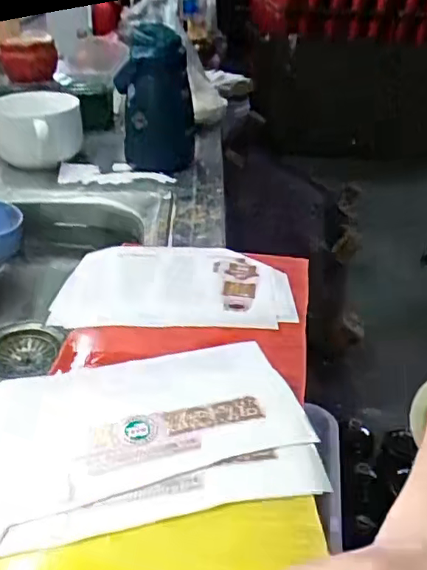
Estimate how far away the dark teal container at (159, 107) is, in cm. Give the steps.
Edges: (144, 23), (163, 173)
True size: about 23.1 cm
Apparent size = sqrt((163 - 144)^2 + (173 - 23)^2) = 151 px
Focal length: about 570 px
Depth = focal length * true size / apparent size = 570 * 23.1 / 151 = 87.2 cm
